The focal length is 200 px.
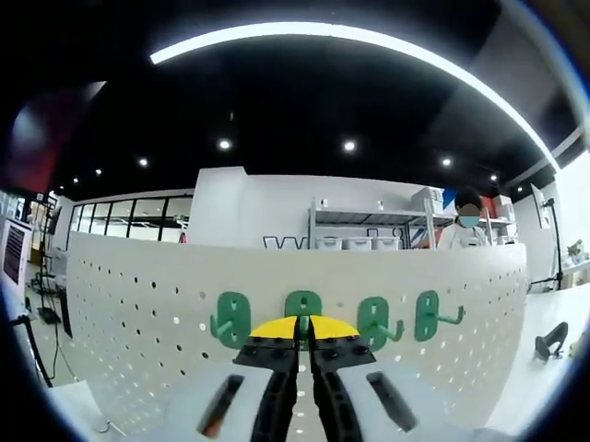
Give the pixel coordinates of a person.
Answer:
(466, 230)

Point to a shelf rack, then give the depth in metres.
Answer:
(369,230), 2.636 metres

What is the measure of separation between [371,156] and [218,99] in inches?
89.42

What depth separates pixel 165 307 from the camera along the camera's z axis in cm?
12.3

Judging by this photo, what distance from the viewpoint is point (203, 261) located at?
133 mm

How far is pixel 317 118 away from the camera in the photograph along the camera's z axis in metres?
2.18

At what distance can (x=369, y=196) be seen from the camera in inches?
110.52

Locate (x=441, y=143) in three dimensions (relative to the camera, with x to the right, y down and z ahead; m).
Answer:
(2.160, -1.264, 2.206)

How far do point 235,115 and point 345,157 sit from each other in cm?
166.2

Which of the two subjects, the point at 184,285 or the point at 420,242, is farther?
the point at 420,242

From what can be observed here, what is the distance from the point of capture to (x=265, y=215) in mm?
2639

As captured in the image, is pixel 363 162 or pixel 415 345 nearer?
pixel 415 345

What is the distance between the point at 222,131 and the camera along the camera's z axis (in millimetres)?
2336

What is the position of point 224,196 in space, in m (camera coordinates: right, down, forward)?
(-1.045, -0.402, 2.536)

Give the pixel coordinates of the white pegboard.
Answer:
(128, 312)

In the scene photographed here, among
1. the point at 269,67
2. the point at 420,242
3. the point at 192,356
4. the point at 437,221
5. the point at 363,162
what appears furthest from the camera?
the point at 363,162

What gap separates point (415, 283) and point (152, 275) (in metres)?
0.22

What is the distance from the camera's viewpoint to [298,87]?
1.80m

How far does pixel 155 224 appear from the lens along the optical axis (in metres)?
3.11

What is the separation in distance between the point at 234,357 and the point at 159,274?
0.301ft
